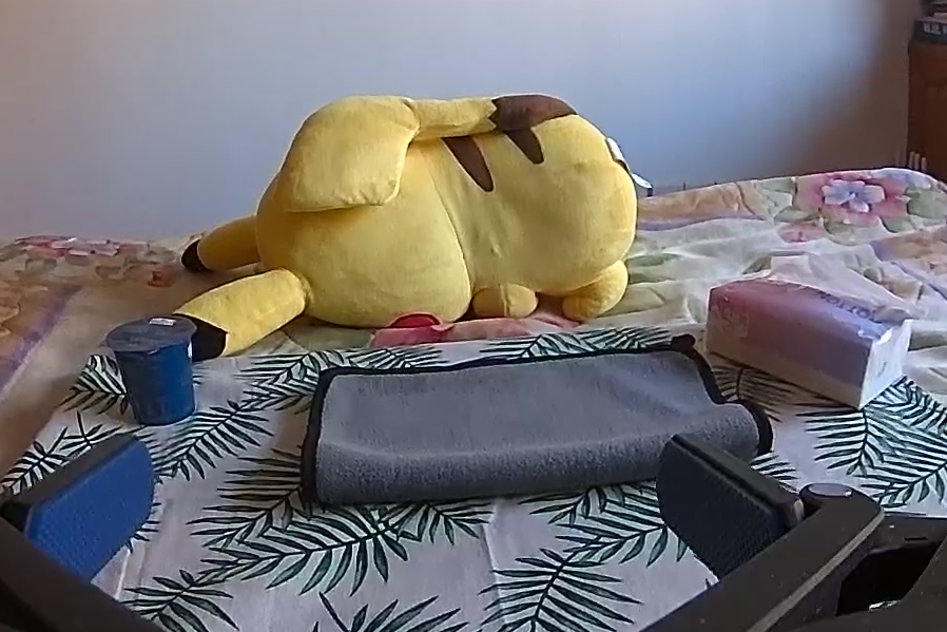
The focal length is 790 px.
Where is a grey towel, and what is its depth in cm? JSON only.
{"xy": [535, 425], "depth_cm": 51.8}
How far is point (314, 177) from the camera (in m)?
0.71
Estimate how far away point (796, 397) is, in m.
0.54
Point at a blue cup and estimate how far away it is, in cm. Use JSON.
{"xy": [153, 349], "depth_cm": 54.1}
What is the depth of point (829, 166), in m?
1.81
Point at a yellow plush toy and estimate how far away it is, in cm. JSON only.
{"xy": [400, 207], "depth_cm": 74.2}
